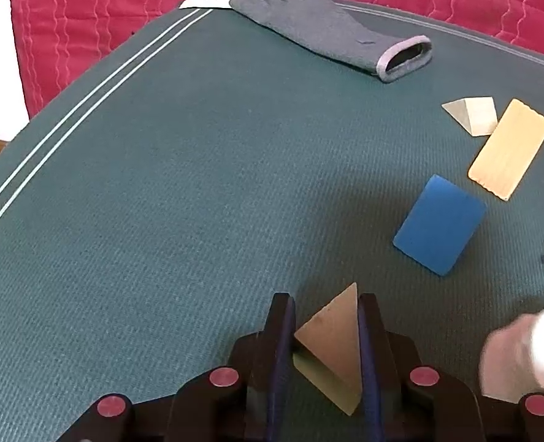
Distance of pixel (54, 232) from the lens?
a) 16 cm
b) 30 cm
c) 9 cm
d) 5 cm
a)
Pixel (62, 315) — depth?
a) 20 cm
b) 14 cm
b)
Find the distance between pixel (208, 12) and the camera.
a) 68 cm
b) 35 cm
b)
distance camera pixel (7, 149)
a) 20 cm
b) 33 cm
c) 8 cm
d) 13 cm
a)
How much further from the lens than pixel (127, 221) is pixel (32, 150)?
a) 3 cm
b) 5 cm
a)
